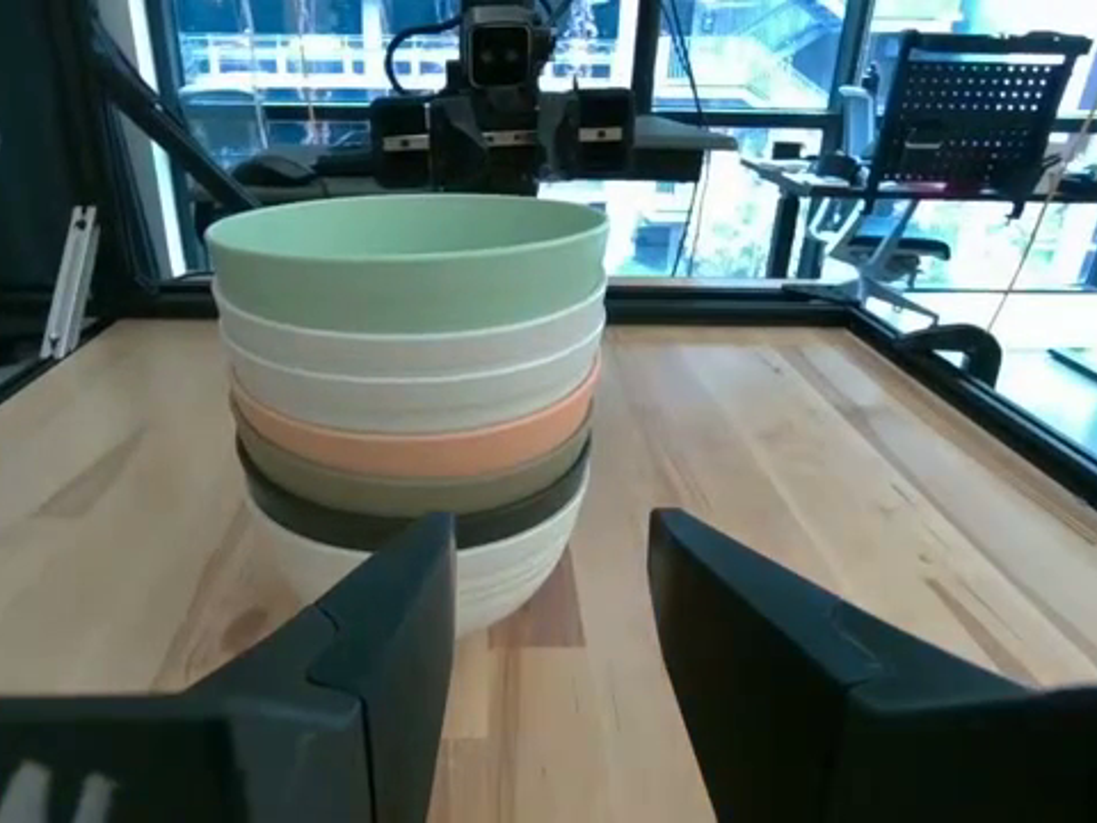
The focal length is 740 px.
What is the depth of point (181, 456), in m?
0.483
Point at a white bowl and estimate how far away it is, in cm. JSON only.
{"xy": [506, 568], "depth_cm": 28.1}
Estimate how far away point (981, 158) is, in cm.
223.3
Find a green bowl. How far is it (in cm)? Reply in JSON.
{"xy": [394, 264], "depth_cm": 21.5}
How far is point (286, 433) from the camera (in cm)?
25.5
